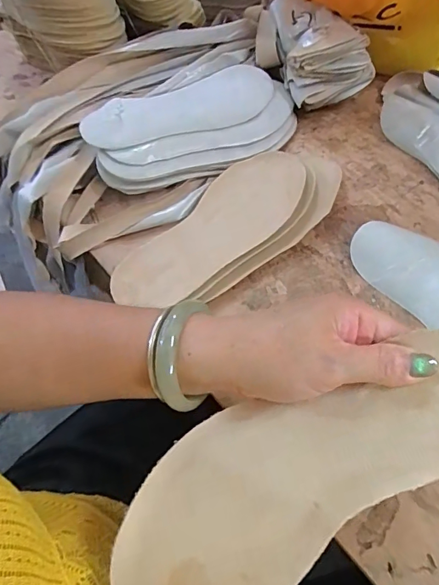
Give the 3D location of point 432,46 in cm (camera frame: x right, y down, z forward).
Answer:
(26.3, -30.5, 49.3)

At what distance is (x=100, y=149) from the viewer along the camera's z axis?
473 millimetres

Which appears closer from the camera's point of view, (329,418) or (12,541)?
(12,541)

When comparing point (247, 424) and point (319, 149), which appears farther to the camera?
point (319, 149)

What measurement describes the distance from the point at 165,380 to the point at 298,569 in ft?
0.42

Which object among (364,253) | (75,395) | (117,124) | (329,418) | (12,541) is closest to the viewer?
(12,541)

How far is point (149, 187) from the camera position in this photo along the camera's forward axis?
0.49 metres

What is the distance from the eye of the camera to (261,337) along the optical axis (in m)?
0.25

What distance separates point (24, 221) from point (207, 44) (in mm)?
324

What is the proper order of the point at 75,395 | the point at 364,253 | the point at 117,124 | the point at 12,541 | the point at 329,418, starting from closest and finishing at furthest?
1. the point at 12,541
2. the point at 329,418
3. the point at 75,395
4. the point at 364,253
5. the point at 117,124

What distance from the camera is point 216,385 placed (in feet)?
0.91

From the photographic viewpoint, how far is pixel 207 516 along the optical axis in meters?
0.27

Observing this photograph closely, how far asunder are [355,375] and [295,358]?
0.04 metres

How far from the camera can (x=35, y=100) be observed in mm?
564

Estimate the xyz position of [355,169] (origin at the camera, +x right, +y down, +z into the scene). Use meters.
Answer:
(0.157, -0.142, 0.480)

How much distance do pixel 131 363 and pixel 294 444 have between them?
11.5cm

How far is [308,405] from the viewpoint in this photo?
0.27 m

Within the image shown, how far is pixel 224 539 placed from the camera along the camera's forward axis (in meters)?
0.26

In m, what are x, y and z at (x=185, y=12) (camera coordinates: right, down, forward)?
(-0.048, -0.397, 0.590)

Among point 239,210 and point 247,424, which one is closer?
point 247,424

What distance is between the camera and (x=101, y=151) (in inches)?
18.61

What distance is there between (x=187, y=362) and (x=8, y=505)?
0.11 m

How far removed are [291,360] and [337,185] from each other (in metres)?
0.27
